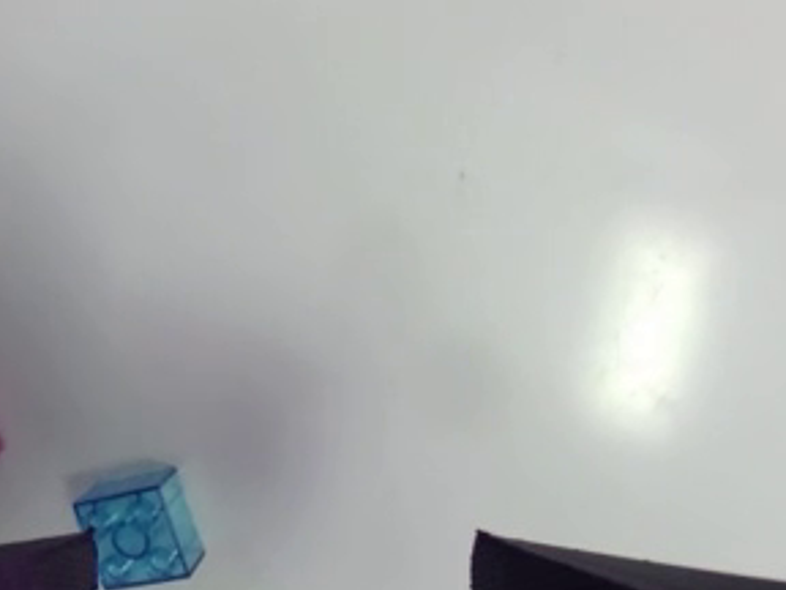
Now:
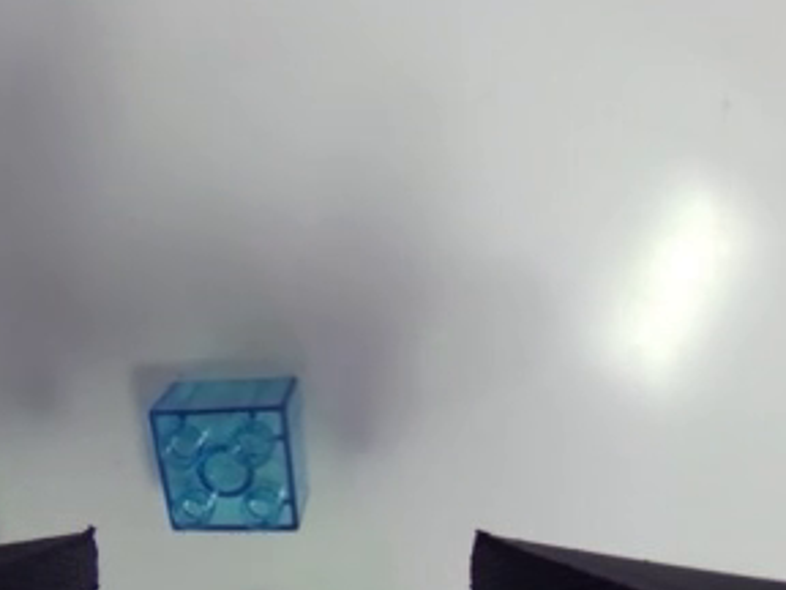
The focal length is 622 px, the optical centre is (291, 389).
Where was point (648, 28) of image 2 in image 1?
[382, 137]
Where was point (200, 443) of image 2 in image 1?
[110, 522]
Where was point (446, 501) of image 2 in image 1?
[311, 542]
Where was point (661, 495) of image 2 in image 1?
[499, 507]
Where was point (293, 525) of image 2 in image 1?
[186, 574]
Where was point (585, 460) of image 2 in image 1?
[416, 490]
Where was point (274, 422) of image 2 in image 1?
[154, 498]
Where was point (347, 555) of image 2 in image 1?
out of view
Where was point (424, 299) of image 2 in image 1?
[252, 390]
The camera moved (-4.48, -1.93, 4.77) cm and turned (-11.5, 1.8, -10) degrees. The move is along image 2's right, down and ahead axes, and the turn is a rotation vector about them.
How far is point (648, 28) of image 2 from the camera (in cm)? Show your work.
Match in image 1: (382, 137)
Lens distortion: too large to triangulate
Depth ~ 10.8 cm
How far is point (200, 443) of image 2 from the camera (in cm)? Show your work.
Match in image 1: (110, 522)
Lens distortion: too large to triangulate
Depth ~ 13.7 cm
